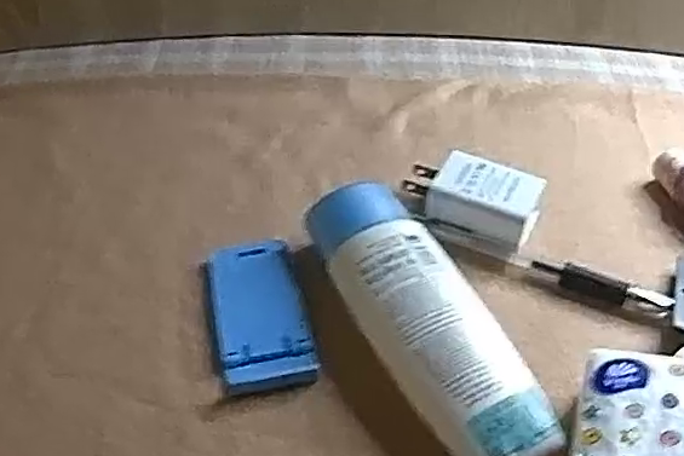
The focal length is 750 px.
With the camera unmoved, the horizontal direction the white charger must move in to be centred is left.
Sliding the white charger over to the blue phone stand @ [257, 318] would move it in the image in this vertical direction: down.
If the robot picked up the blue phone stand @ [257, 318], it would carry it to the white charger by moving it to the right in the frame.
